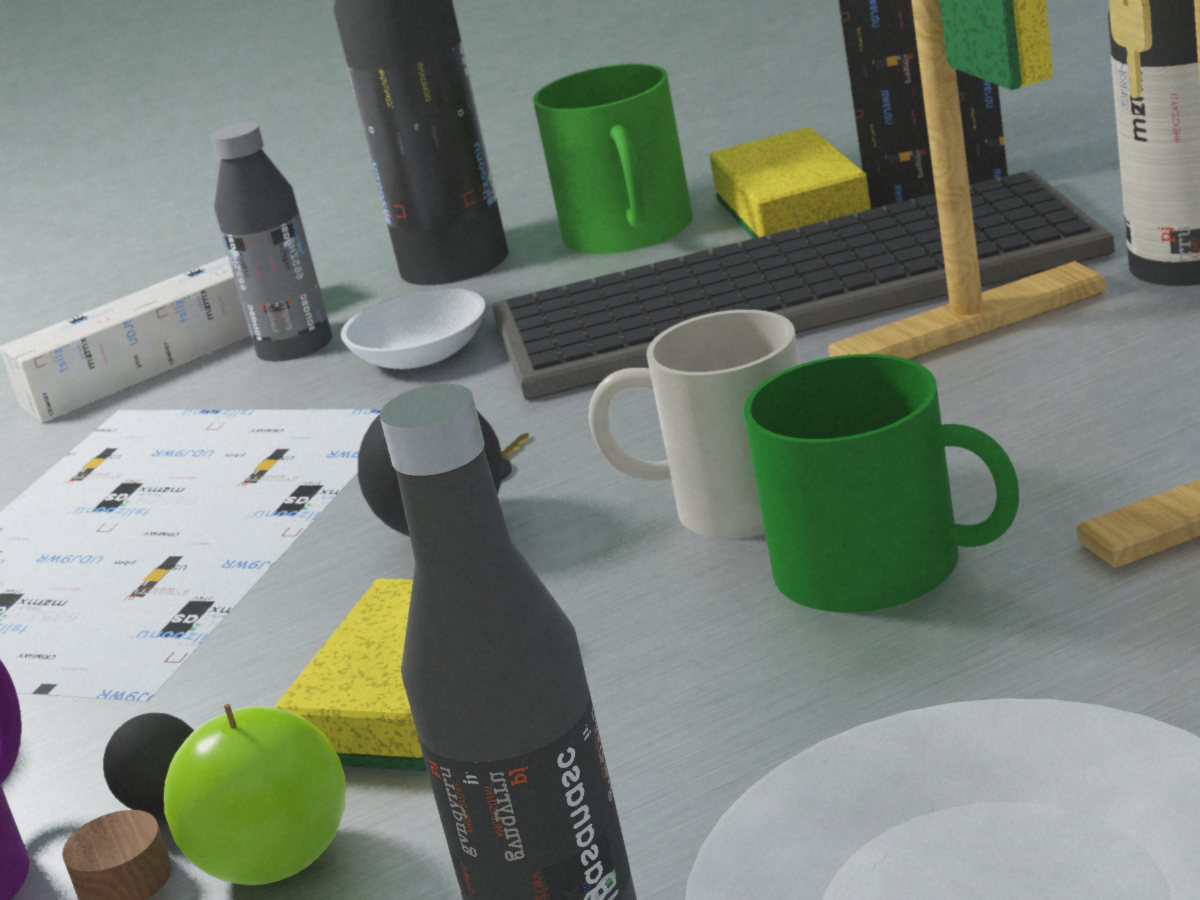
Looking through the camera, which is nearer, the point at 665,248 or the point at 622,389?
the point at 622,389

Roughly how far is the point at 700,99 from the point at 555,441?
576 millimetres

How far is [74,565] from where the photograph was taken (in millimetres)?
1130

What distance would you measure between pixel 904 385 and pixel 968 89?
0.425 m

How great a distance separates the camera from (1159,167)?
1151mm

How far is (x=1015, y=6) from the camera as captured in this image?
102.9cm

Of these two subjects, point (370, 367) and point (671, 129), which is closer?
point (370, 367)

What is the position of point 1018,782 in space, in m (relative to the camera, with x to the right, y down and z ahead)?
(0.159, 0.126, 0.798)

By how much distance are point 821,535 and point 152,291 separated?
0.602 meters

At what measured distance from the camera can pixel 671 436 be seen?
3.326ft

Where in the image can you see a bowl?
(415, 327)

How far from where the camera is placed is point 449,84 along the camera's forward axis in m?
1.349

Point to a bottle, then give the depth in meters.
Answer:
(496, 678), 0.674 meters

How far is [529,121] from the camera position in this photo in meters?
1.685

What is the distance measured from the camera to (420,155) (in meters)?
1.358

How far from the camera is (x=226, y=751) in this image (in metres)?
0.815

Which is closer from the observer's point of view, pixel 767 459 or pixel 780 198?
pixel 767 459

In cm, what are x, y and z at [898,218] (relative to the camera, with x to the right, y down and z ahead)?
(18.5, -14.4, 130.4)

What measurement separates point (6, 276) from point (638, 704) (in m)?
0.859
